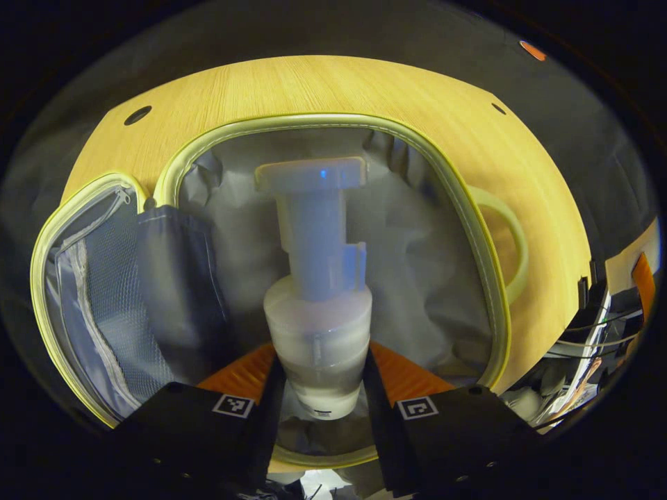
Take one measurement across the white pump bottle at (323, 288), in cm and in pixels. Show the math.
Real size: about 4.7 cm
Endpoints: (266, 292), (366, 286)
Apparent size = sqrt((366 - 266)^2 + (292 - 286)^2) = 100 px
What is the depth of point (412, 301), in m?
0.189
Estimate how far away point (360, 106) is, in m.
0.253
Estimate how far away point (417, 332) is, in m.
0.181
